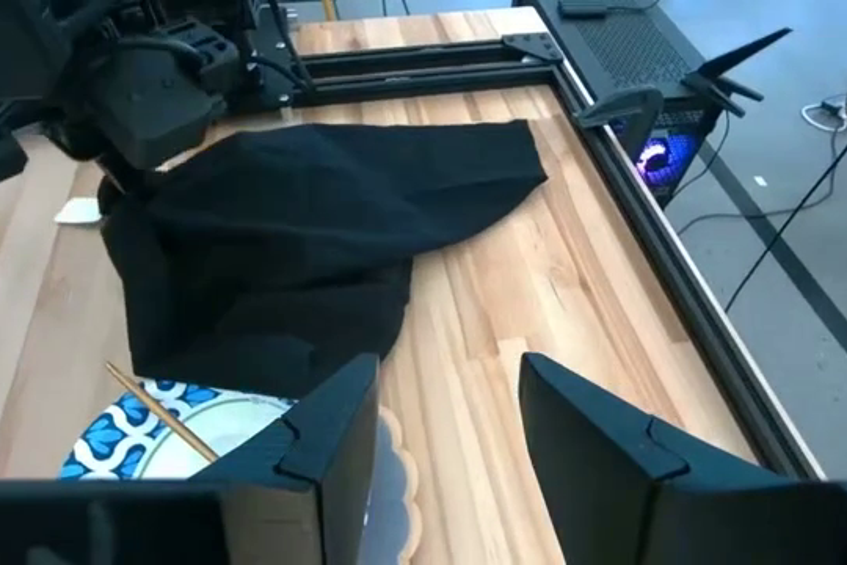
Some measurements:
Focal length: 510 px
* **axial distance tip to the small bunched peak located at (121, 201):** 256 millimetres
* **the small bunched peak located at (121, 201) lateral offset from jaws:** left 210 millimetres
